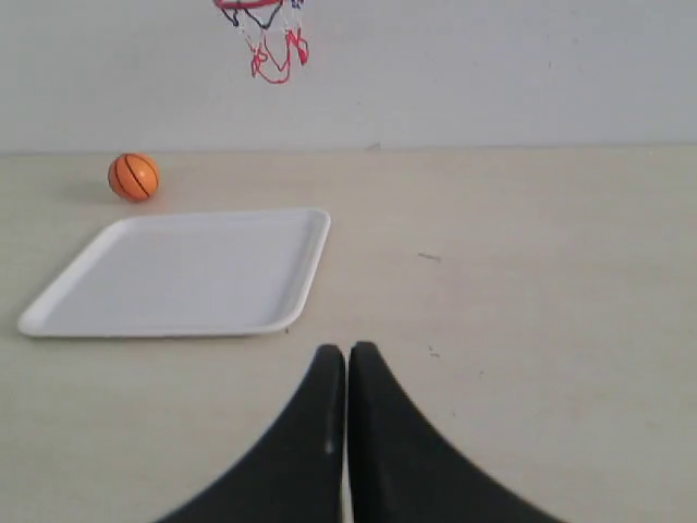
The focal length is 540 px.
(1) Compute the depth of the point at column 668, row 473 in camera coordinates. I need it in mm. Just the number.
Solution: 289
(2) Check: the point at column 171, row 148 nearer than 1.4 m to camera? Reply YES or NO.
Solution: YES
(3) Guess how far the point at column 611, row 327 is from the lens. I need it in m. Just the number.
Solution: 0.384
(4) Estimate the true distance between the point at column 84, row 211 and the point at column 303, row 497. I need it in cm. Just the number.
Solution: 69.2
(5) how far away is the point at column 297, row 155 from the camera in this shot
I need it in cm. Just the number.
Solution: 72.8
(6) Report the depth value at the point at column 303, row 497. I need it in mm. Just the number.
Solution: 63
